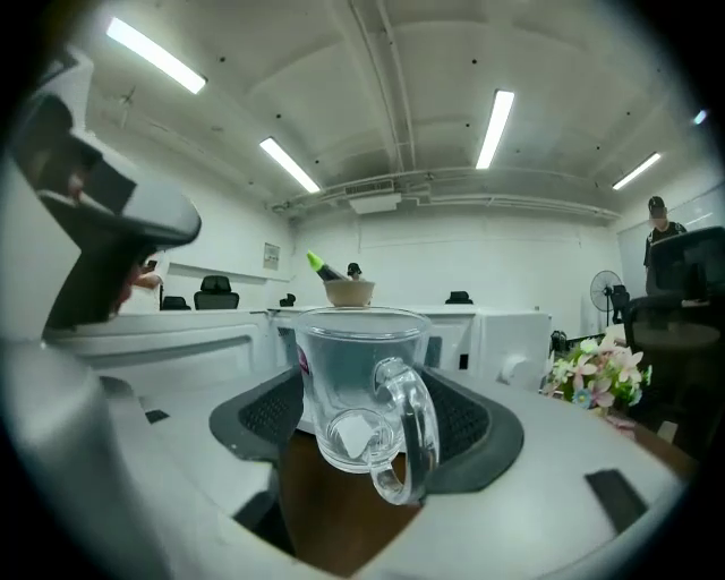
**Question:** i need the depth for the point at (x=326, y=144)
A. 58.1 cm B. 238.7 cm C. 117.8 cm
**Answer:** B.

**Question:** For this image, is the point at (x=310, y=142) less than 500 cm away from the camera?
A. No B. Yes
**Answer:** B.

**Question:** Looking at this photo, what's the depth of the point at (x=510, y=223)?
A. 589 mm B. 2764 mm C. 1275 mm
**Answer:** B.

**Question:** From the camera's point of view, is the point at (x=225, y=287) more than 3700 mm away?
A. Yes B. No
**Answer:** B.

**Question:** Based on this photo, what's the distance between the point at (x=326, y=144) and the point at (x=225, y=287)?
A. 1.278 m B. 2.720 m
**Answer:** B.

